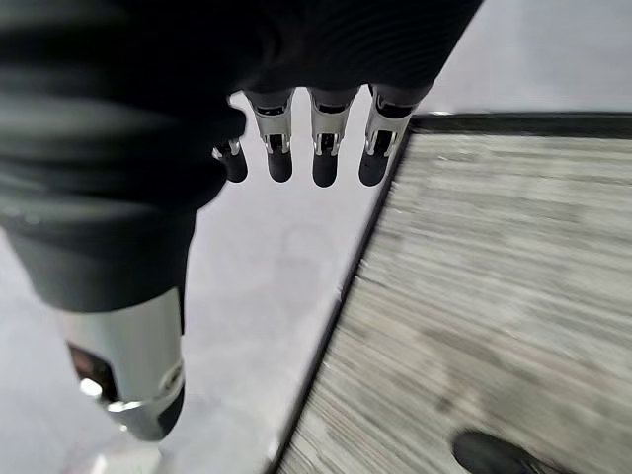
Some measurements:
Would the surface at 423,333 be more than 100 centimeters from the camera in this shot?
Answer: no
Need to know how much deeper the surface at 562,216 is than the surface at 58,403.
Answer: around 20.7 centimeters
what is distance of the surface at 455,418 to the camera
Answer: around 52.7 centimeters
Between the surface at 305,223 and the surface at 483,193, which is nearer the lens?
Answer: the surface at 305,223
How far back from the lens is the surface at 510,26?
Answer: around 45.6 centimeters
